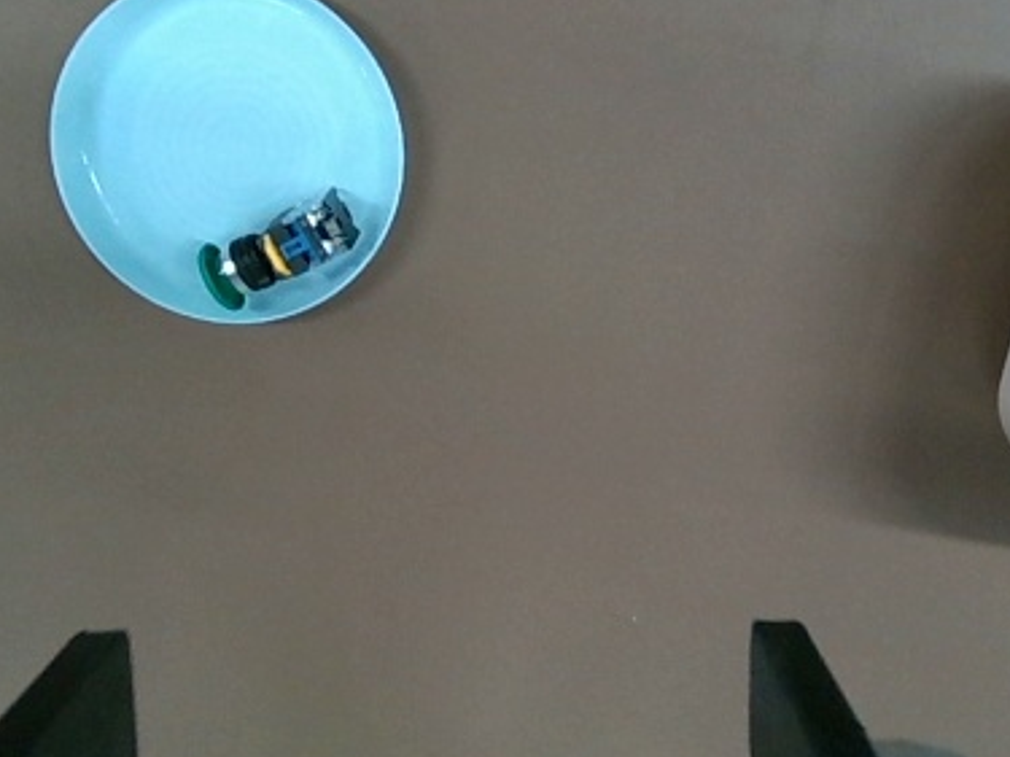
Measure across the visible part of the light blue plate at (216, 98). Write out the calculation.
Actual size ≈ 18.5 cm
Edge pixels: (52, 146), (402, 146)
Apparent size = 402 - 52 = 350 px
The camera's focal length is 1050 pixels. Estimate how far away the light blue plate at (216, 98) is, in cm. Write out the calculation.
Depth = focal length · actual size / apparent size = 1050 · 18.5 / 350 = 55.5 cm
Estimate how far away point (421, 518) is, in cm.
60.4
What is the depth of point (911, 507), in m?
0.591
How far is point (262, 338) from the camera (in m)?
0.581
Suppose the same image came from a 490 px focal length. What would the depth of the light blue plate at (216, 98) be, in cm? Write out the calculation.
Depth = focal length · actual size / apparent size = 490 · 18.5 / 350 = 25.9 cm
